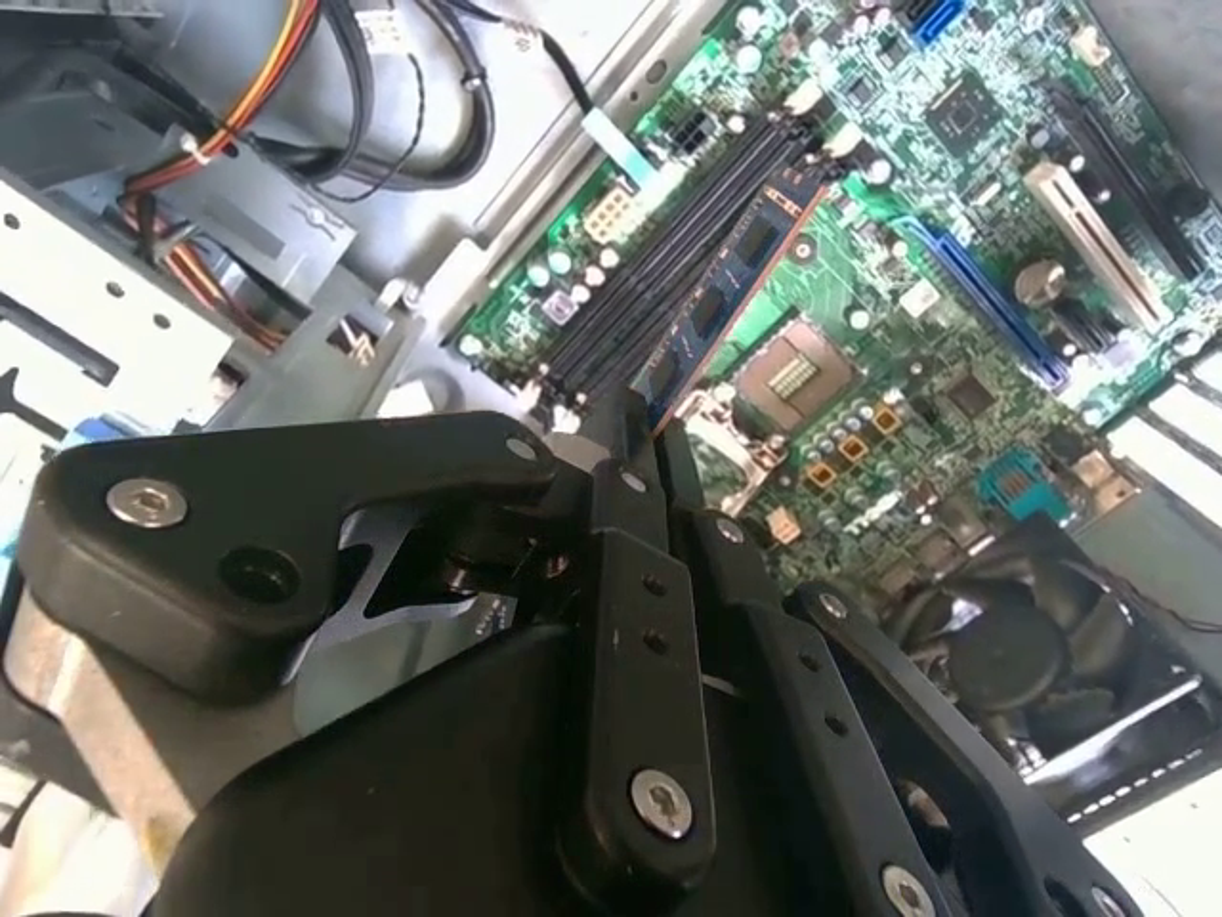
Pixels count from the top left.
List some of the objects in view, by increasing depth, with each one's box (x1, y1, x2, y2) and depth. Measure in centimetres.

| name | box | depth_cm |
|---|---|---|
| black cable bundle | [260, 0, 496, 193] | 26.5 |
| orange and red wire | [120, 0, 319, 350] | 27.4 |
| black cooling fan | [886, 520, 1184, 760] | 27.4 |
| green computer motherboard | [454, 0, 1222, 594] | 29.9 |
| black cable bundle | [544, 115, 810, 405] | 30.6 |

